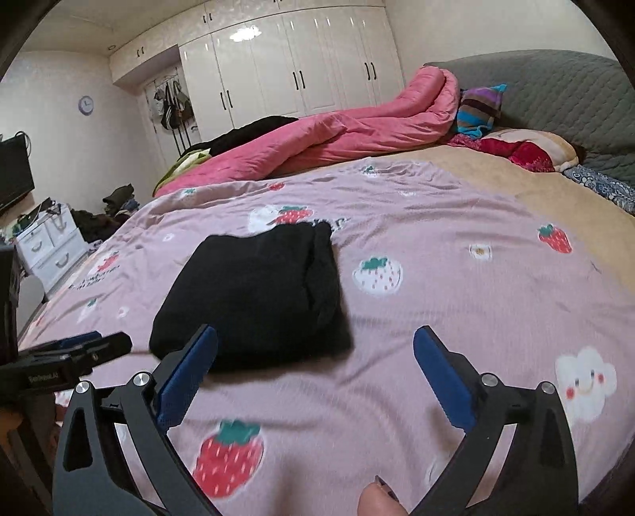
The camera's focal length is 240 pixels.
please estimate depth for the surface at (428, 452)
~0.098 meters
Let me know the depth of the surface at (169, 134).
~2.561 meters
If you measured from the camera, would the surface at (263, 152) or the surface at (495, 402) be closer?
The surface at (495, 402)
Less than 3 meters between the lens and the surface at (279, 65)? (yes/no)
Yes
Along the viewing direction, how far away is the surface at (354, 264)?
~0.318 meters
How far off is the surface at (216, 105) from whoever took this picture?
~2.076 meters
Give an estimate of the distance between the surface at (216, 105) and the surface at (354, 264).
~2.673 meters
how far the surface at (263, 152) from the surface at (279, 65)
~2.006 meters
